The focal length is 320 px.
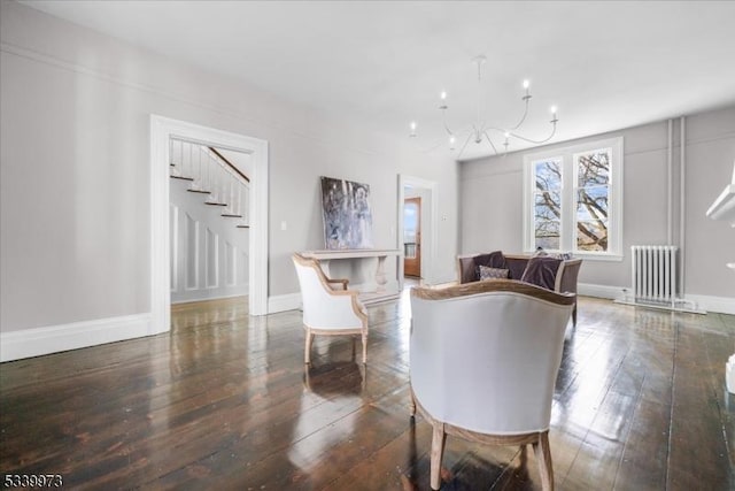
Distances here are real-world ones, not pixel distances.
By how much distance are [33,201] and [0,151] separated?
1.38 feet

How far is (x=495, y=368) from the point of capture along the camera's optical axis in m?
1.22

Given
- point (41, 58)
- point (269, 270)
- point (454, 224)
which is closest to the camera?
point (41, 58)

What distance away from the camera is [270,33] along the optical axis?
291cm

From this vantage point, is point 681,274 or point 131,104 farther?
point 681,274

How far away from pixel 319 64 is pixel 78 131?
2.32 metres

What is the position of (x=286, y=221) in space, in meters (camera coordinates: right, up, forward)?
(-1.11, 0.33, 4.43)

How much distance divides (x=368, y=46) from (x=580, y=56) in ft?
6.93

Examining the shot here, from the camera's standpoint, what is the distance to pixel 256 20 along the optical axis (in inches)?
107

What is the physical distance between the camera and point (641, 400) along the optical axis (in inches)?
81.9

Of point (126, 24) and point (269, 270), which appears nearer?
point (126, 24)

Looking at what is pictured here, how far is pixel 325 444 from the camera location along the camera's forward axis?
5.22 ft

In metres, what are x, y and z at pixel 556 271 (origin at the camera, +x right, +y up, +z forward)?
(2.00, -0.28, 3.43)

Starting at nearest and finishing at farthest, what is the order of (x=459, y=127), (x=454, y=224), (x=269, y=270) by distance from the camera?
1. (x=269, y=270)
2. (x=459, y=127)
3. (x=454, y=224)

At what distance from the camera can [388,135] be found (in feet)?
19.0

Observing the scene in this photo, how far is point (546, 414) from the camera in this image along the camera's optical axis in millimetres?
1273

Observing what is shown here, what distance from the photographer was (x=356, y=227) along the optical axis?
5.22 meters

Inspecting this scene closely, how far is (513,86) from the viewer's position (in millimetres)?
3812

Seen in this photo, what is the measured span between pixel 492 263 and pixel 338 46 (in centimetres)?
308

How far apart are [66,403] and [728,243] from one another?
24.2 feet

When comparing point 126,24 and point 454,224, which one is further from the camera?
point 454,224

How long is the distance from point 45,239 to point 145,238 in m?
0.71

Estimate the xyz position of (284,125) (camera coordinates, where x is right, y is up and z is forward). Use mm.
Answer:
(-1129, 1619, 4379)
